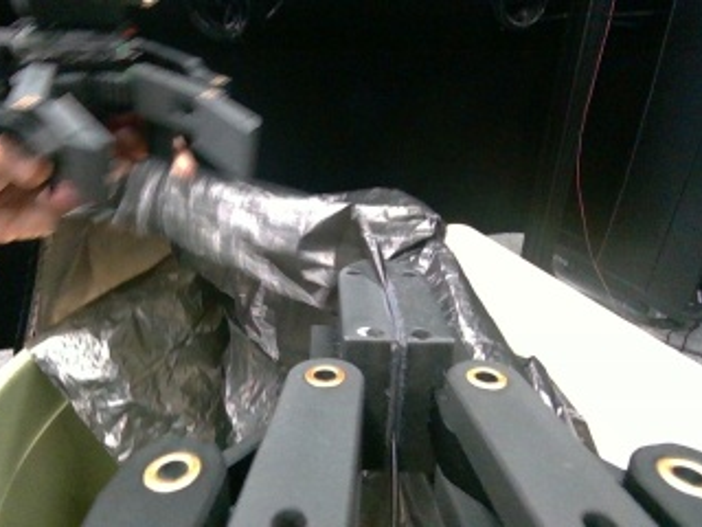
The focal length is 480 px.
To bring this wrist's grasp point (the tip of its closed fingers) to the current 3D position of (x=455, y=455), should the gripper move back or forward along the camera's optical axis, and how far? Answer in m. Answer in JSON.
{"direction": "back", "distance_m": 0.044}

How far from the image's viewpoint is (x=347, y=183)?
1.37m

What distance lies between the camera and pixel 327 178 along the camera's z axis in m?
1.33

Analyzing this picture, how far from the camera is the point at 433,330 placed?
0.08m

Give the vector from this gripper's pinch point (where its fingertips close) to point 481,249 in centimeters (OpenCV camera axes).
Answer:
(18.5, -2.7, 58.9)

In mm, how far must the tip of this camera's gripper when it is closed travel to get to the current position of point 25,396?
159

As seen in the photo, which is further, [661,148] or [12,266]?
[661,148]

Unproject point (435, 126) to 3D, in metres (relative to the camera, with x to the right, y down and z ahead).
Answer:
(0.243, -0.398, 1.396)

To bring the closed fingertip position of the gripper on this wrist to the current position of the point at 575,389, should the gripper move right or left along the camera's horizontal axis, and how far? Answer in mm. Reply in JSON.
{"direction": "right", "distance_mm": 206}

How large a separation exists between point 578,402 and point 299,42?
0.99 m

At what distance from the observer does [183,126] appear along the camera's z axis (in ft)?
0.70

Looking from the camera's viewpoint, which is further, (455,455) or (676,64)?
(676,64)

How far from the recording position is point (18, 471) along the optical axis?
0.18 m

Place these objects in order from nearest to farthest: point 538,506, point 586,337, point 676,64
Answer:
1. point 538,506
2. point 586,337
3. point 676,64

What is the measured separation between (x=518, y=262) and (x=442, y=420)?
0.63 metres

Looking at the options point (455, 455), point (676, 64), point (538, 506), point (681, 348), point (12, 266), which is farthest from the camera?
point (681, 348)

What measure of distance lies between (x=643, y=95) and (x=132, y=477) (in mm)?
1677

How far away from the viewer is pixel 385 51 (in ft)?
4.00

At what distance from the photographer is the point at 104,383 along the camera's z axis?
177 millimetres

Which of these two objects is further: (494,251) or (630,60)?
(630,60)

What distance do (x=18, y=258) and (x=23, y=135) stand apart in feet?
3.90

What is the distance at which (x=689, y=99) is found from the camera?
1.34 m

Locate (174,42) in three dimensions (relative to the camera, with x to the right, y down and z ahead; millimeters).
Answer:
(-382, -477, 1008)

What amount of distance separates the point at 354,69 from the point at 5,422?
3.884 ft

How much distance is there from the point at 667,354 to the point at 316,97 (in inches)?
37.93

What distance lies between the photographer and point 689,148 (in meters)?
1.38

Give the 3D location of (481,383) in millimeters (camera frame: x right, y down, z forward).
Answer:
(19, 17, 69)
